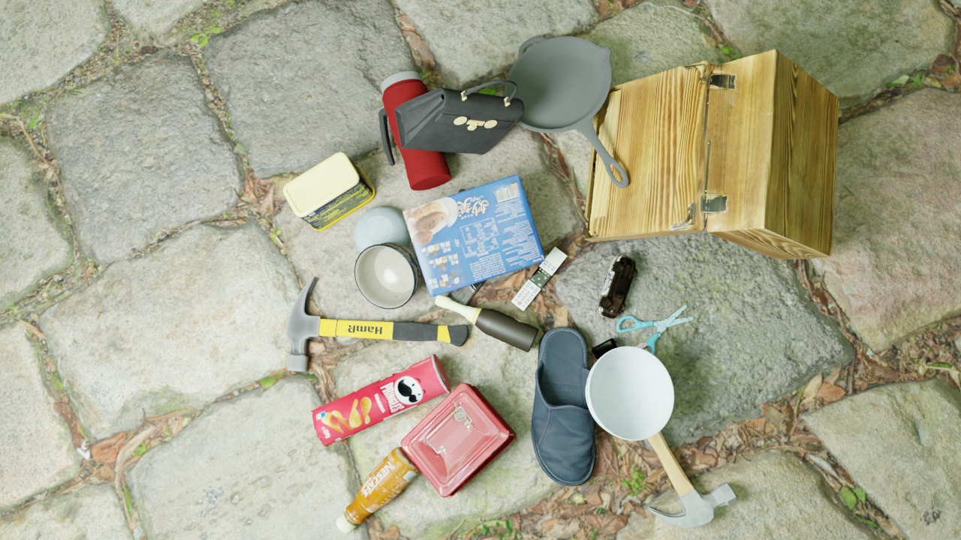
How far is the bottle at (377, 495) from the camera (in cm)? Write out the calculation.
Opposite edges: (408, 458), (339, 529)
Real size across the view ≈ 16.7 cm
Size in the image = √((408 - 339)² + (529 - 458)²) = 99 px
Focal length ≈ 690 px
Depth = focal length · real size / size in the image = 690 · 16.7 / 99 = 116.4 cm
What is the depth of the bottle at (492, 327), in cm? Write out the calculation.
Opposite edges: (435, 297), (534, 341)
Real size across the view ≈ 18.7 cm
Size in the image = √((534 - 435)² + (341 - 297)²) = 108 px
Depth = focal length · real size / size in the image = 690 · 18.7 / 108 = 119.5 cm
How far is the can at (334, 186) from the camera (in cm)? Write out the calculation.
Opposite edges: (294, 214), (363, 170)
Real size across the view ≈ 14.4 cm
Size in the image = √((363 - 294)² + (214 - 170)²) = 82 px
Depth = focal length · real size / size in the image = 690 · 14.4 / 82 = 121.2 cm
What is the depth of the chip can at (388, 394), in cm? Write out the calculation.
Opposite edges: (315, 429), (444, 371)
Real size across the view ≈ 24.2 cm
Size in the image = √((444 - 315)² + (429 - 371)²) = 141 px
Depth = focal length · real size / size in the image = 690 · 24.2 / 141 = 118.4 cm
